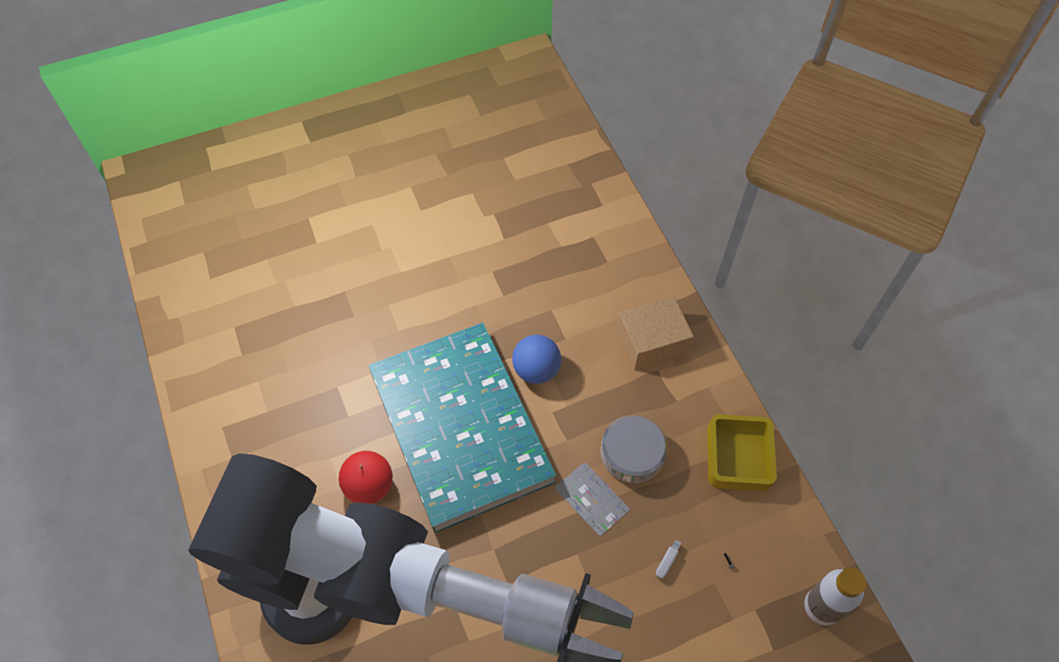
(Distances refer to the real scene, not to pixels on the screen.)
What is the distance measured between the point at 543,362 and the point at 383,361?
21.9 centimetres

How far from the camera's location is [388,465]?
118.5cm

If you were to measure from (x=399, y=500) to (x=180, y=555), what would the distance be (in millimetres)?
1126

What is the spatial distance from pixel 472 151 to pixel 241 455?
0.758 meters

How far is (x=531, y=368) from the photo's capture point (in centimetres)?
124.3

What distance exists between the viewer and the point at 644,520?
3.929ft

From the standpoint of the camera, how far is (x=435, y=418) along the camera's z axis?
1.234m

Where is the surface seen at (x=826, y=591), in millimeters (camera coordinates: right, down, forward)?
(338, 296, 1069)

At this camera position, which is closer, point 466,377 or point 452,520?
point 452,520

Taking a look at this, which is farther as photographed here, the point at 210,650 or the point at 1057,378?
the point at 1057,378

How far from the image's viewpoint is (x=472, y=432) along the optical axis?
1.224m

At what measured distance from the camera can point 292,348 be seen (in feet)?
4.320

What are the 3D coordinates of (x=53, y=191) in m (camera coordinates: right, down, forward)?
(-1.322, -0.387, 2.609)

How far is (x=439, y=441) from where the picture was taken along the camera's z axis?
1.218m

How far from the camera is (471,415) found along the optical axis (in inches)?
48.66

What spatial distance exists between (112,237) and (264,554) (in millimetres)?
1966

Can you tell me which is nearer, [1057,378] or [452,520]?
[452,520]
